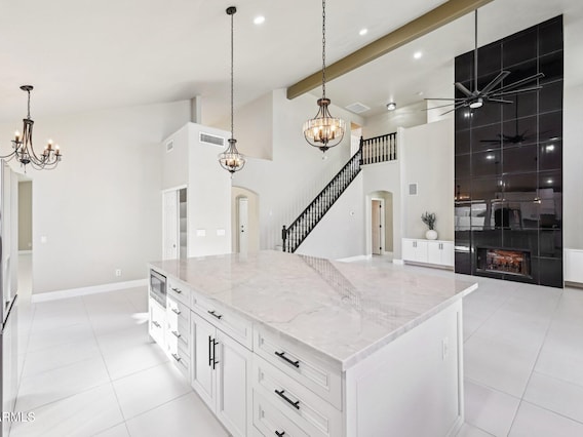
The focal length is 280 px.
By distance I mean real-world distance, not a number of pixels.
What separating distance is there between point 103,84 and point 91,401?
165 inches

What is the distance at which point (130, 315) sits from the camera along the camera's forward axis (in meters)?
4.16

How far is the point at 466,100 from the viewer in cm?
504

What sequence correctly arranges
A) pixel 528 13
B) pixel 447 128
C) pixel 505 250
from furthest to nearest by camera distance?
pixel 447 128 → pixel 505 250 → pixel 528 13

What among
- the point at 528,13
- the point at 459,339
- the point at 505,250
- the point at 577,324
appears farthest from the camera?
the point at 505,250

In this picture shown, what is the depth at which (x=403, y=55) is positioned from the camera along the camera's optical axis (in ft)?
21.5

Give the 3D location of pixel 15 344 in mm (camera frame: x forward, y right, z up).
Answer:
(1973, -1958, -893)

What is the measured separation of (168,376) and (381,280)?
211 cm

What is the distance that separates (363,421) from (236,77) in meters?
6.35

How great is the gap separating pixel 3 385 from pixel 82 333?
2413 mm

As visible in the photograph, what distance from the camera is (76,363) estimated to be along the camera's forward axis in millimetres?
2813

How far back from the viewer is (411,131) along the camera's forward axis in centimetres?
872

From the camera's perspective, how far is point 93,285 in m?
5.35

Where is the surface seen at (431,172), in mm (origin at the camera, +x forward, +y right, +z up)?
(8338, 4151, 1354)

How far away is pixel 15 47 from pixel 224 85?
12.7 feet

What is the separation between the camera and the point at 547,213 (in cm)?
571

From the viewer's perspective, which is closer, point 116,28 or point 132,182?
point 116,28

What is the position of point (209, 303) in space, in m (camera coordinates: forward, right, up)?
(1.95, -0.57, -0.59)

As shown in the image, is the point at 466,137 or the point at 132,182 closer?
the point at 132,182

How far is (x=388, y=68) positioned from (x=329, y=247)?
16.5 feet

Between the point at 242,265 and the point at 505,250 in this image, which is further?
the point at 505,250

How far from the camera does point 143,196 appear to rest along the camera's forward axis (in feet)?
19.4

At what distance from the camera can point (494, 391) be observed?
2.33 meters
